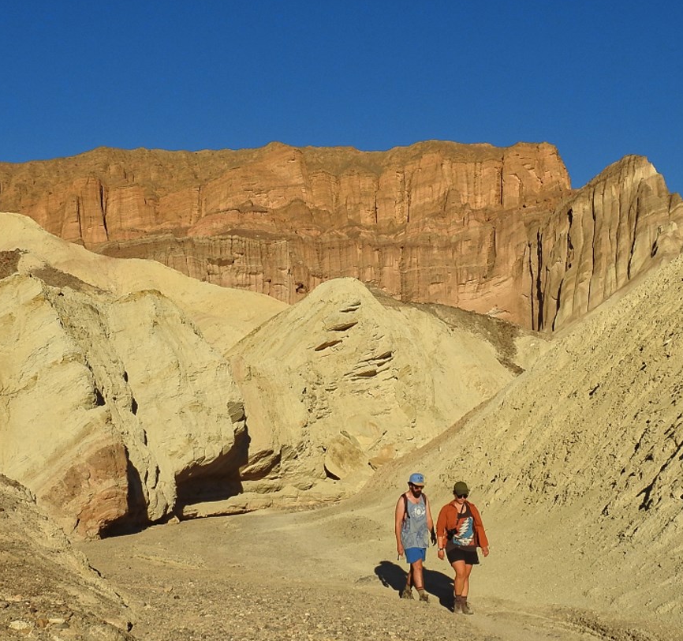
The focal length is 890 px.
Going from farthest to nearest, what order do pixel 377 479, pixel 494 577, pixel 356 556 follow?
pixel 377 479
pixel 356 556
pixel 494 577

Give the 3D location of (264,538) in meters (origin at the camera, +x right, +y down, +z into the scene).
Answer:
(-1.26, 3.57, 14.65)

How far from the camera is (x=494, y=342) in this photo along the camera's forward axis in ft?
149

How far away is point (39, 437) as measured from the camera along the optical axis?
44.4ft

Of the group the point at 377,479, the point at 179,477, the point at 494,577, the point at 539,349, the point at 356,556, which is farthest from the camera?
the point at 539,349

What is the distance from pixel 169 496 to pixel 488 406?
23.3 ft

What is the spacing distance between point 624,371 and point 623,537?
4755 millimetres

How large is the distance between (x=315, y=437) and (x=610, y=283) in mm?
53977

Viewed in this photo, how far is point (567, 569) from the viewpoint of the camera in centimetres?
985

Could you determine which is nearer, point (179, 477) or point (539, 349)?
point (179, 477)

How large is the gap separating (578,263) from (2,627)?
7530 centimetres

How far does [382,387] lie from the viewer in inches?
958

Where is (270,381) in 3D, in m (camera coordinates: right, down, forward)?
(-1.75, 1.50, 21.94)

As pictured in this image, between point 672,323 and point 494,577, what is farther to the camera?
point 672,323

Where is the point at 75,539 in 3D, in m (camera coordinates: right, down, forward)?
(-3.89, 3.20, 13.04)

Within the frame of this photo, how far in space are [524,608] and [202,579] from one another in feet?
11.2

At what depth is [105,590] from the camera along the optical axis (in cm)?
724

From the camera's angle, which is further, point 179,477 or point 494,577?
point 179,477

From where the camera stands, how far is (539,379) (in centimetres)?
1685

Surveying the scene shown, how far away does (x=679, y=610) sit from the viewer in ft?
24.6

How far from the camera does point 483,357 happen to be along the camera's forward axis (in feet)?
117

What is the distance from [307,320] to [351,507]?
8.31 m

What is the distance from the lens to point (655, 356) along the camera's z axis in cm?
1327
